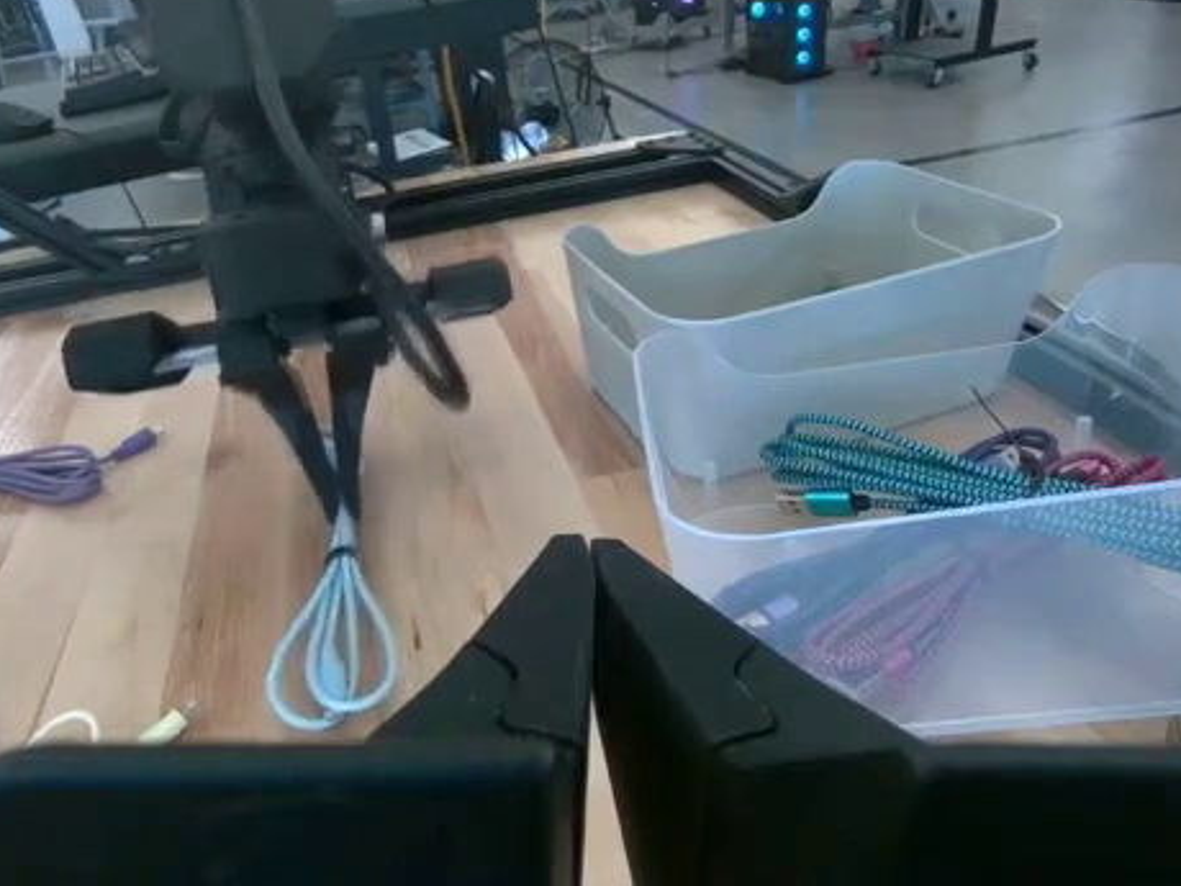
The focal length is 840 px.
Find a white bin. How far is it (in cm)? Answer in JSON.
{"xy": [876, 286], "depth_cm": 33.0}
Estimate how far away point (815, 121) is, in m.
3.58
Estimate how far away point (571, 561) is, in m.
0.10
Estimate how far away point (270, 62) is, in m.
0.28
